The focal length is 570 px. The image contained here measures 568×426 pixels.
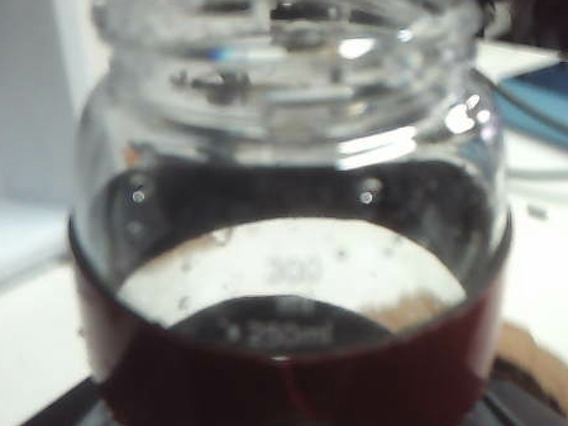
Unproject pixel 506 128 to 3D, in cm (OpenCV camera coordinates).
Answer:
(18.0, -6.9, 46.6)

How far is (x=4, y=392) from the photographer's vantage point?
0.849 ft

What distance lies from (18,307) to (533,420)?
0.286 m

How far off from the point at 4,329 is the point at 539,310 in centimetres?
27.3

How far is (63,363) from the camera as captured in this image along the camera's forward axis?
27.2cm

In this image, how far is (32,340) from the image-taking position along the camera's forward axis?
28.4cm

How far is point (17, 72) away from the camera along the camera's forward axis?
289mm

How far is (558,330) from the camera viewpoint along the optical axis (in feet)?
0.936

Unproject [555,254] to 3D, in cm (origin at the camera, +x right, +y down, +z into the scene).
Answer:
(15.8, 2.4, 33.5)

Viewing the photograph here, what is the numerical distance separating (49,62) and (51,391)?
0.157 m

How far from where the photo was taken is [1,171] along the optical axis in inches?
12.98

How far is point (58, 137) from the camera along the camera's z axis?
31.1cm

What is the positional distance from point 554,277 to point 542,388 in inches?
3.42

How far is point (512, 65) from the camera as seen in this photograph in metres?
0.572

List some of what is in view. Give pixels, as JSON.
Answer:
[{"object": "bottle", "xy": [295, 231]}]
